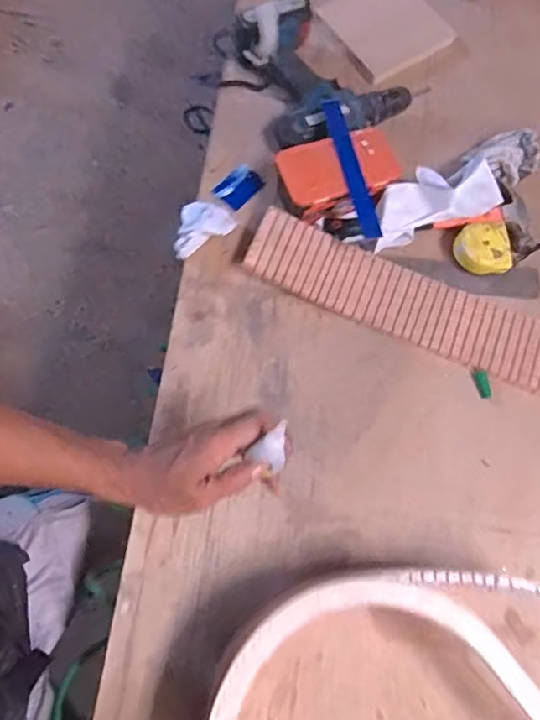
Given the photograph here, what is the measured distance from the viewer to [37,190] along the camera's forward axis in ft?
5.229

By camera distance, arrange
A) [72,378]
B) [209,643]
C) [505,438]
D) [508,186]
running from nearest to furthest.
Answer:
1. [209,643]
2. [505,438]
3. [508,186]
4. [72,378]

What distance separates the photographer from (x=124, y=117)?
1.674 meters

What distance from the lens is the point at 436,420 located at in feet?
2.150

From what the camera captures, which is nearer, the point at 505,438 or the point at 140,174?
the point at 505,438

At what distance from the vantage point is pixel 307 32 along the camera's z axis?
2.627ft

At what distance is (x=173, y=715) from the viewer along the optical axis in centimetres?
54.6

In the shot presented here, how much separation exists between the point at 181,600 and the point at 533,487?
41.7 cm

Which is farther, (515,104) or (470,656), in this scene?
(515,104)

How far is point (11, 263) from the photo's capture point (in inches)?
59.65

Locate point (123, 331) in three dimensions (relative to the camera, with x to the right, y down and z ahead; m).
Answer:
(-0.412, -0.079, 1.528)

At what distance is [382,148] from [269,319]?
10.30 inches

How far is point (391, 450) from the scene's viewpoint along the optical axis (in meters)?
0.639

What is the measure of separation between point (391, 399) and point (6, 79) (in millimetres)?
1718

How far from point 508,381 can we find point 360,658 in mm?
358

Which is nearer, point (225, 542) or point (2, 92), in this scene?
point (225, 542)

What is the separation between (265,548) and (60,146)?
1.497 metres

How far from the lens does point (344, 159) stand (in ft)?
2.247

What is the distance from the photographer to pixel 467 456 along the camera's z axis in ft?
2.117

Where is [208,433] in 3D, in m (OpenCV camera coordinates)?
(-0.054, 0.064, 0.474)

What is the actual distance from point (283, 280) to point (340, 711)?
18.57 inches

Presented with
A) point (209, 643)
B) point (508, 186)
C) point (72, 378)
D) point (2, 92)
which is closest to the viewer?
point (209, 643)

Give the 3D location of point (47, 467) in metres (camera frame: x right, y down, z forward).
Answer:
(-0.184, 0.089, 0.445)
